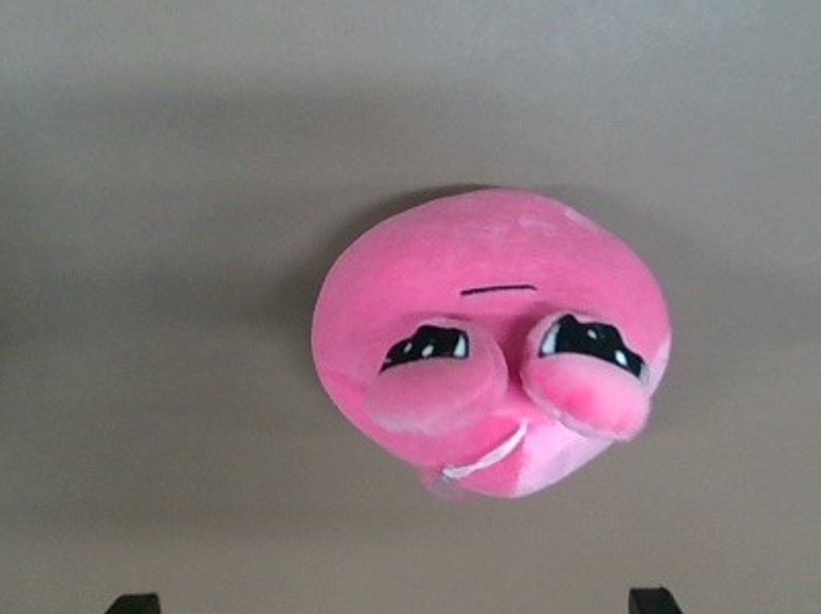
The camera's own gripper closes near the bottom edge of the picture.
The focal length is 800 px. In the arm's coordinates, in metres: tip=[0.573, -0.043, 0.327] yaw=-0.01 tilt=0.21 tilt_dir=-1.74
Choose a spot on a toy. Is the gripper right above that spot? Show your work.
Toy: pixel (492, 332)
Spot straight below the gripper: (432, 323)
Error right in the picture ≈ 0.026 m
Error up in the picture ≈ -0.006 m
Picture right, in the arm's axes = (cos(yaw), sin(yaw)) = (cos(-0.01), sin(-0.01)) = (1.000, -0.010)
Picture up, in the arm's axes = (-sin(yaw), cos(yaw)) = (0.010, 1.000)
Move = error right × picture right + error up × picture up = 0.026 × (1.000, -0.010) + (-0.006) × (0.010, 1.000) = (0.026, -0.006) m
Target = tip + move = (0.573, -0.043) + (0.026, -0.006) = (0.599, -0.049) m
Length of the move = √(0.026² + (-0.006)²) = 0.027 m
Lined up (within 0.02 m)? 0.027 ≥ 0.02, so no
